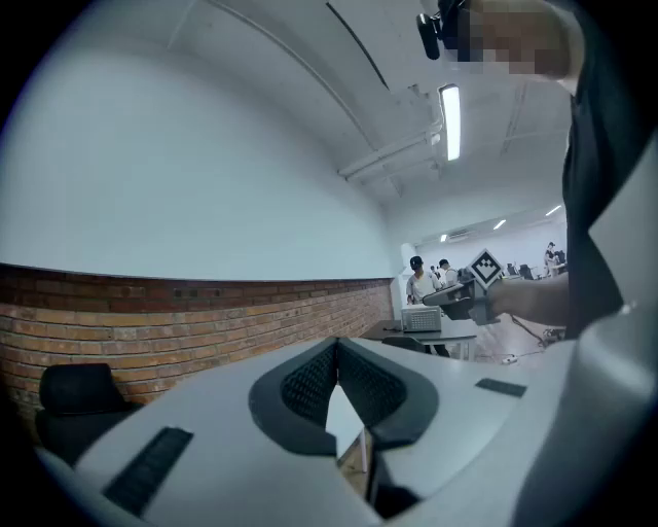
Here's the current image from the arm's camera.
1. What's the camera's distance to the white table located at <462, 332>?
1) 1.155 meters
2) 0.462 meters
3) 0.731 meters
1)
